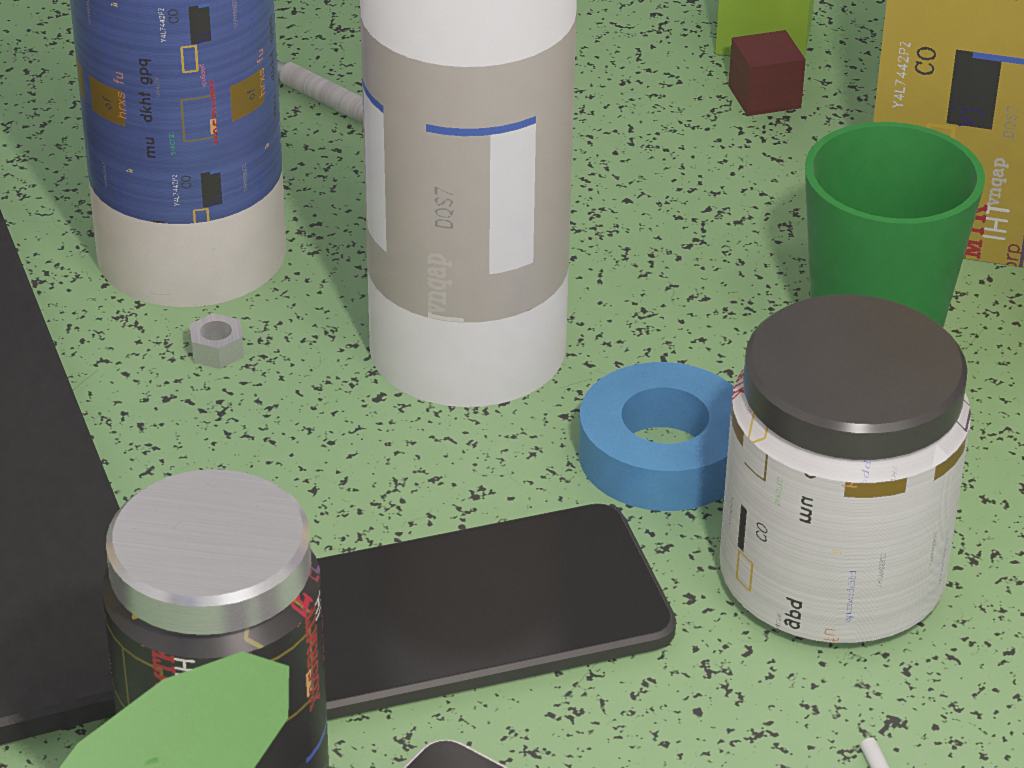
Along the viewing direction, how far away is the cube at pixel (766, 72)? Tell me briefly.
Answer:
Roughly 1170 millimeters from the viewpoint.
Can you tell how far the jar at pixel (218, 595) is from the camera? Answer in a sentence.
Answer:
I'd estimate 772 millimeters.
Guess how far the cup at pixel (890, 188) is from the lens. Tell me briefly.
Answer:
1033 millimeters or so.
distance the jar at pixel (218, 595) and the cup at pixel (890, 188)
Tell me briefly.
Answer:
Roughly 371 millimeters in a straight line.
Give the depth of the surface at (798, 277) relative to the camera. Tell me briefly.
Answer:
Close to 1091 millimeters.
